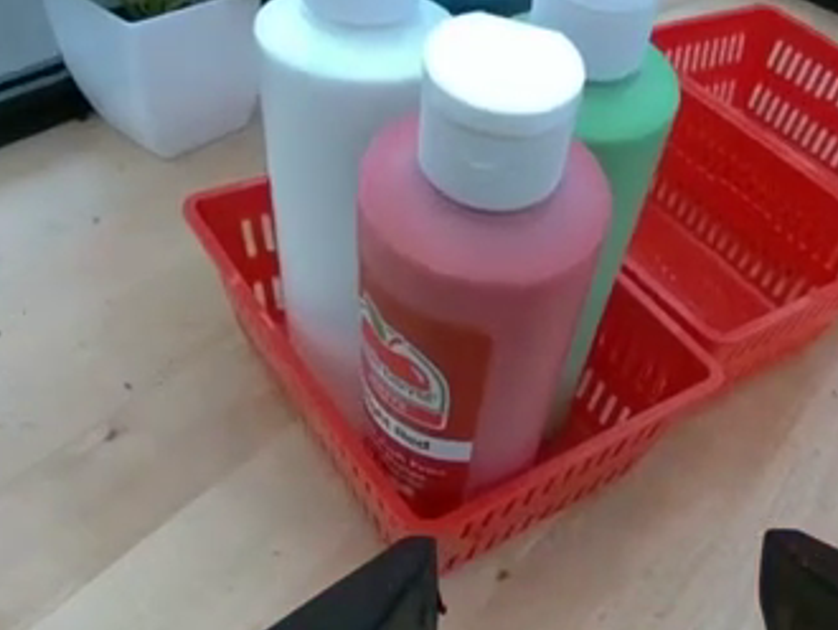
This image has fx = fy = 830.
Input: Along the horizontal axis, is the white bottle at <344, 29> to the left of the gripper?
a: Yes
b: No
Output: a: Yes
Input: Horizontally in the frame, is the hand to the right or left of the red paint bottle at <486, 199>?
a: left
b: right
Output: b: right
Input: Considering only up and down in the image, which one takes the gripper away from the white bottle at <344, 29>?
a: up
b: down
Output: b: down
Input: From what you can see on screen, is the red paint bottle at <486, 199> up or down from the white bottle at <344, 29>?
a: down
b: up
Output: a: down
